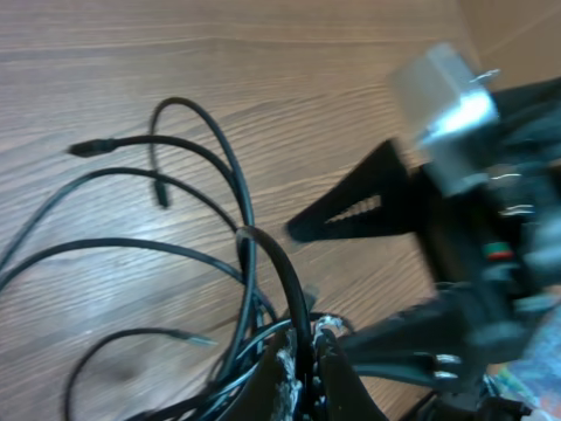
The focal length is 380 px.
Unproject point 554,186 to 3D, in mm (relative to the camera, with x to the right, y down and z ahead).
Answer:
(119, -10, 154)

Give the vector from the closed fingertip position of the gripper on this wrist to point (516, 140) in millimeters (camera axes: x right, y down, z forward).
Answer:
(66, -56, 17)

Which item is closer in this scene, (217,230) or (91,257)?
(91,257)

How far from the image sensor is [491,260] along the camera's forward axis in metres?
0.143

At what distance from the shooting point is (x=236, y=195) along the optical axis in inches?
19.16

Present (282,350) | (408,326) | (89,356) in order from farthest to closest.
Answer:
(89,356)
(408,326)
(282,350)

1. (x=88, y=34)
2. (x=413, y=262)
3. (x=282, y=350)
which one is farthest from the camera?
(x=413, y=262)

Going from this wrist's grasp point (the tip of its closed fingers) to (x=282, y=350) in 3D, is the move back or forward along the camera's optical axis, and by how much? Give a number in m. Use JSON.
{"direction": "back", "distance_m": 0.017}

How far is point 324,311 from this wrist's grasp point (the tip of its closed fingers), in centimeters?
42.6

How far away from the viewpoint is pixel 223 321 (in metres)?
0.446

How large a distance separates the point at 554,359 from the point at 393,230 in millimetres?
1016

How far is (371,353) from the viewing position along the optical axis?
150 millimetres

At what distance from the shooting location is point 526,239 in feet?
0.481

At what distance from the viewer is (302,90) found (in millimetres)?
578

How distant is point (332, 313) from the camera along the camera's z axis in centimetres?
51.3

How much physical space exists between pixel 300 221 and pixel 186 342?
276 mm

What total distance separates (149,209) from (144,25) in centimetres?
23.7

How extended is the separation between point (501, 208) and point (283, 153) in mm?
402

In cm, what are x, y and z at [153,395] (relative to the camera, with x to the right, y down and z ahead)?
(-12.9, 18.9, 39.8)

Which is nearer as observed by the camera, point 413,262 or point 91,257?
point 91,257

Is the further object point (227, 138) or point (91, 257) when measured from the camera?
point (227, 138)

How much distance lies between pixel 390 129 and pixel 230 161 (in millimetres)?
311

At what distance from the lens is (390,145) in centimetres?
19.3

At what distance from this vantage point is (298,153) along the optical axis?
0.549 m

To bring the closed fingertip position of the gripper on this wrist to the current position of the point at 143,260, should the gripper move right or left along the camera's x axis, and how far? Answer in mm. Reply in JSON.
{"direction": "left", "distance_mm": 154}

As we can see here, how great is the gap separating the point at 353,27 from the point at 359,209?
0.562 metres

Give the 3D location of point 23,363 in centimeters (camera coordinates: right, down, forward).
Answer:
(-22.9, 13.7, 35.9)
